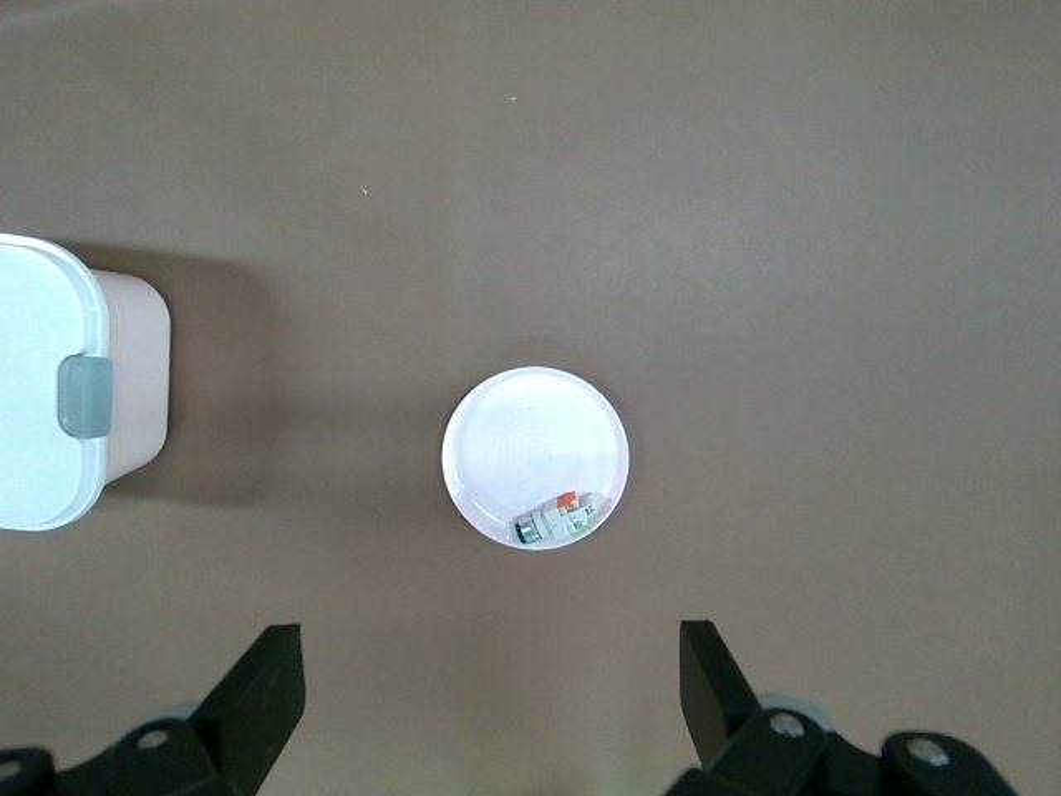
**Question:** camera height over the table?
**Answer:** 63.7 cm

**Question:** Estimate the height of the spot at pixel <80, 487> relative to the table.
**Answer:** 15.3 cm

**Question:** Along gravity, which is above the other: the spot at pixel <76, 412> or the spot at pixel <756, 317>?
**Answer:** the spot at pixel <76, 412>

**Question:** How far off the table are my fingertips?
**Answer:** 48.3 cm

